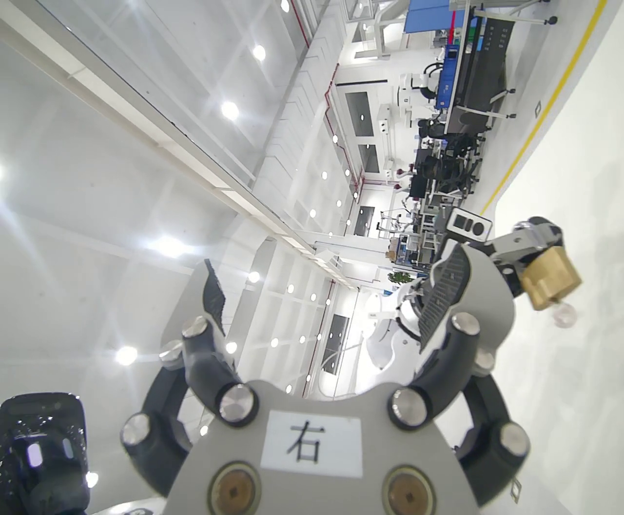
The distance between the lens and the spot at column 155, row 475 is 0.060 meters.
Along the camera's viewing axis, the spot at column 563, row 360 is 0.289 meters out.
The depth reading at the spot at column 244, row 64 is 4.177 meters.
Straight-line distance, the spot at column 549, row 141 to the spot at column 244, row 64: 5.207 meters.
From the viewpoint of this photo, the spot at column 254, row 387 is 0.069 meters away.
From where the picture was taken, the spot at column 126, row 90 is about 1.948 meters away.
